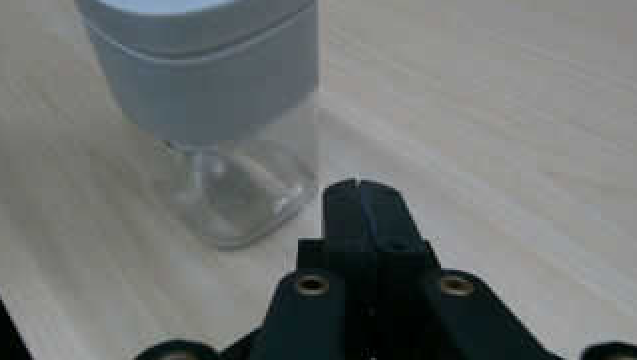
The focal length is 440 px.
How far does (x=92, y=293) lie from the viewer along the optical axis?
0.19 metres

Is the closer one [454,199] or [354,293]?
[354,293]

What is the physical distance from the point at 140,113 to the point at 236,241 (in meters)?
0.08

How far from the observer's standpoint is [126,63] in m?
0.14

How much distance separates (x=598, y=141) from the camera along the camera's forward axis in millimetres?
254

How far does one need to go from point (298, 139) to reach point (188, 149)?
0.10 m

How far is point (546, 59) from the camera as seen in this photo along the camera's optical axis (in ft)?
1.02

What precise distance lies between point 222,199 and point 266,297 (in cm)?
5.9

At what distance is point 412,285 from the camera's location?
76 millimetres

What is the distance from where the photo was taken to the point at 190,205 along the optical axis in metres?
0.22

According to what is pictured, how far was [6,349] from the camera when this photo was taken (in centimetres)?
23.9

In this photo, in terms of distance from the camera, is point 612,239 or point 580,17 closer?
point 612,239

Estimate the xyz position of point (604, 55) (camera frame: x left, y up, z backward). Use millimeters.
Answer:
(-209, 91, -316)

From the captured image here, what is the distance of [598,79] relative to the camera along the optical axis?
296 millimetres

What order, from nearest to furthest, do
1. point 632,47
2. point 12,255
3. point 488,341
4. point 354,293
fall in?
point 488,341, point 354,293, point 12,255, point 632,47

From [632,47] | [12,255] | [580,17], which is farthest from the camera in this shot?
[580,17]

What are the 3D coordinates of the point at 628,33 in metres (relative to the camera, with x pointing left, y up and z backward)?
(-0.242, 0.115, -0.338)

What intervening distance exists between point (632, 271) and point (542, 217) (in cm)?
4.4

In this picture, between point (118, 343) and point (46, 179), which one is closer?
point (118, 343)

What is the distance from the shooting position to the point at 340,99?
0.913 feet

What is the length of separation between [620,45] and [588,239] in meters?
0.20

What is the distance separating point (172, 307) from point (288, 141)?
108mm

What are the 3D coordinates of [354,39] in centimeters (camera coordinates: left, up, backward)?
(-2.7, 10.5, -32.5)
